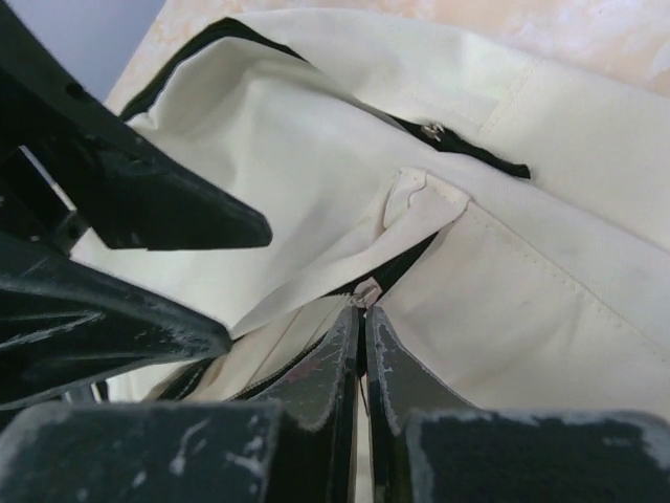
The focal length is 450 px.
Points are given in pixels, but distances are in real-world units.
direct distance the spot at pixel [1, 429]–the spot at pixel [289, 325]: 33 cm
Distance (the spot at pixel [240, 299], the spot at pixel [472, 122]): 15 cm
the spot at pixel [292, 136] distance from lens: 24 cm
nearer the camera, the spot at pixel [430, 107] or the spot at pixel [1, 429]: The spot at pixel [430, 107]
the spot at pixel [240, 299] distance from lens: 25 cm
